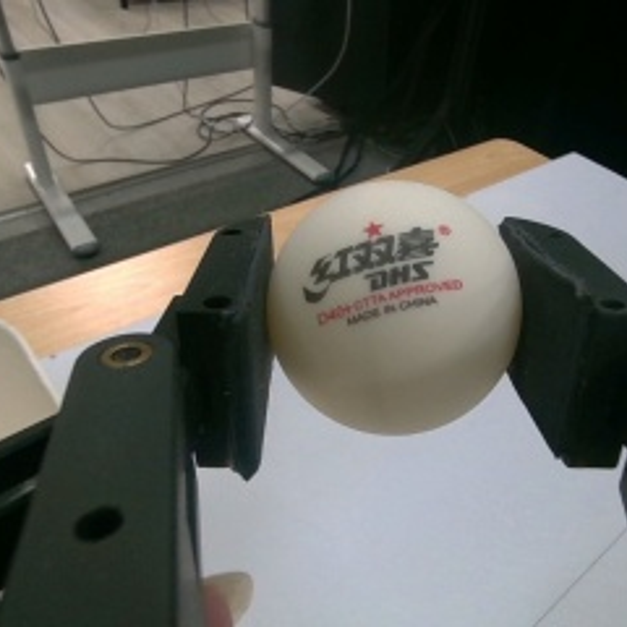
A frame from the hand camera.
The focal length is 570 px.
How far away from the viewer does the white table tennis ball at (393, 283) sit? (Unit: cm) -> 9.2 centimeters
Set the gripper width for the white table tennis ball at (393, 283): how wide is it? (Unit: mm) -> 43 millimeters
